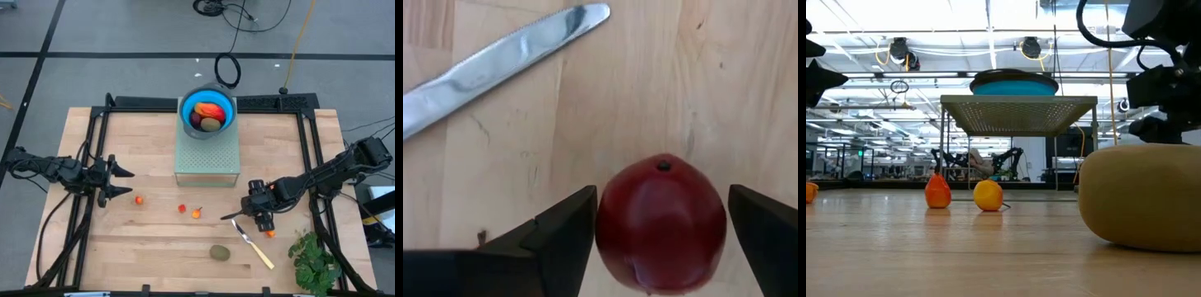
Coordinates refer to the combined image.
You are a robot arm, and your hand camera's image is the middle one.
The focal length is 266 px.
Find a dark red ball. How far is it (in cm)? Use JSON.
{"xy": [660, 223], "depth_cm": 8.2}
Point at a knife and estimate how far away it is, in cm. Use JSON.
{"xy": [487, 61], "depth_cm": 11.2}
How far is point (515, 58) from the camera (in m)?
0.113
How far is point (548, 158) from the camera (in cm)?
11.8
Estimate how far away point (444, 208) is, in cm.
11.9
